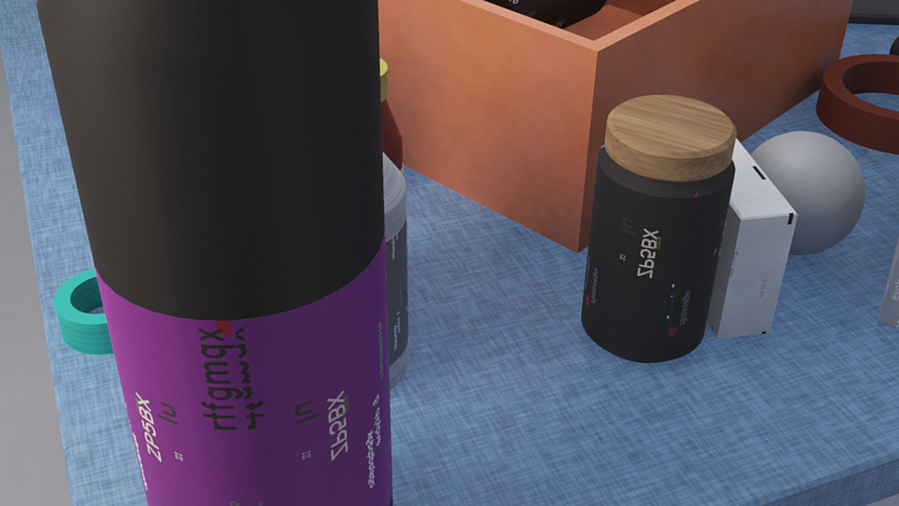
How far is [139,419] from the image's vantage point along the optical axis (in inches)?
13.06

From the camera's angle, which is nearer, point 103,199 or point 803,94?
point 103,199

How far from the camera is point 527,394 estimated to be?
1.624ft

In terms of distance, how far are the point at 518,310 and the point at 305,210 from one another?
27.8 centimetres

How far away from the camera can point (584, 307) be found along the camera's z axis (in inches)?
20.47

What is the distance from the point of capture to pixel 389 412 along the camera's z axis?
0.368 meters

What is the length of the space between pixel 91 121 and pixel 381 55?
38.0 centimetres

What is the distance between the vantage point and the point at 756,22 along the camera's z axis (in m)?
0.635

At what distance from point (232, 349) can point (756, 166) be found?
0.318m

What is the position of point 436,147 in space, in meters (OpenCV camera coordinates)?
(-0.008, -0.063, 0.633)

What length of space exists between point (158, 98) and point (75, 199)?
40.3cm

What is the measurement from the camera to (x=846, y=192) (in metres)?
0.547

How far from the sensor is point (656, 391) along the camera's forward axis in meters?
0.498

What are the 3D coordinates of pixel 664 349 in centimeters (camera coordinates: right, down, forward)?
(10.1, 4.5, 50.1)

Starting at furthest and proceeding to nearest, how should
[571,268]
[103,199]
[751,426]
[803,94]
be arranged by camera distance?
1. [803,94]
2. [571,268]
3. [751,426]
4. [103,199]

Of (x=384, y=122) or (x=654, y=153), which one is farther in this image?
(x=384, y=122)

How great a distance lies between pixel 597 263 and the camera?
1.623ft
